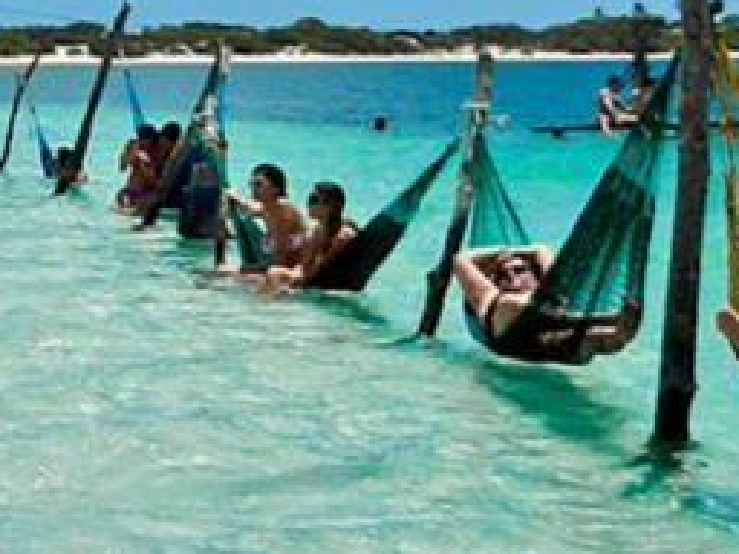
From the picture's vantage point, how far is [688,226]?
6674mm

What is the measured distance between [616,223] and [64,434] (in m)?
2.62

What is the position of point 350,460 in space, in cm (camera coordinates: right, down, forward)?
(-8, 74, 691)

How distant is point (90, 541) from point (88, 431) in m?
1.64

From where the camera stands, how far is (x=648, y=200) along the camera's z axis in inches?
294

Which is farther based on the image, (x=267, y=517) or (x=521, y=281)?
(x=521, y=281)

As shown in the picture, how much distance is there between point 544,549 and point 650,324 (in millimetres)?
5591

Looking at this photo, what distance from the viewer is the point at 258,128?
4403 centimetres

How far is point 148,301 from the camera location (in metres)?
11.1

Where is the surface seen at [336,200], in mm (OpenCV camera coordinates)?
(-216, -496, 11082)

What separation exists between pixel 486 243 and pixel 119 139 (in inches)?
1087

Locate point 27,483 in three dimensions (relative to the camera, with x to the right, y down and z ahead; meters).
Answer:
(-1.28, 0.77, 6.41)

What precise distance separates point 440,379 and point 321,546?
3038 mm

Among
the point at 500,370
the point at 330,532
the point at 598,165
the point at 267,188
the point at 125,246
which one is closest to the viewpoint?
the point at 330,532

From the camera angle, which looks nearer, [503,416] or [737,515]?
[737,515]

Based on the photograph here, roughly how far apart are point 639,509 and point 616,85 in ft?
86.4

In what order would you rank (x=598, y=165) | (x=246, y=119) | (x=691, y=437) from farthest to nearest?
1. (x=246, y=119)
2. (x=598, y=165)
3. (x=691, y=437)

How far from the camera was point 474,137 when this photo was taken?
937cm

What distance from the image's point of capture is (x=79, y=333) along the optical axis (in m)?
9.82

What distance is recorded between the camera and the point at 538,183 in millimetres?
26643

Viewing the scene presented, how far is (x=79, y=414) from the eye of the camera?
25.1 feet

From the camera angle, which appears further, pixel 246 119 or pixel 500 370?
pixel 246 119

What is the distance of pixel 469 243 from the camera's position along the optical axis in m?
9.77
